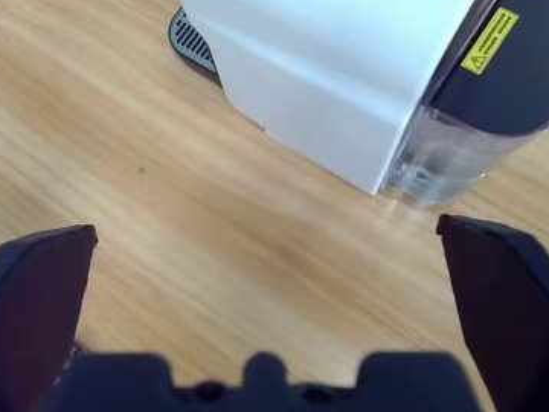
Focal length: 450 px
Report the point-to-point distance between the surface at (133, 182) and the surface at (183, 342). 16.6 cm
Is the surface at (142, 191) more than 97 cm from where the picture was taken? (Y/N) N
Which would the camera see as farther away: the surface at (14, 48) or the surface at (514, 165)? The surface at (14, 48)
Give me the range from the camera to the surface at (357, 246). 41.7 cm
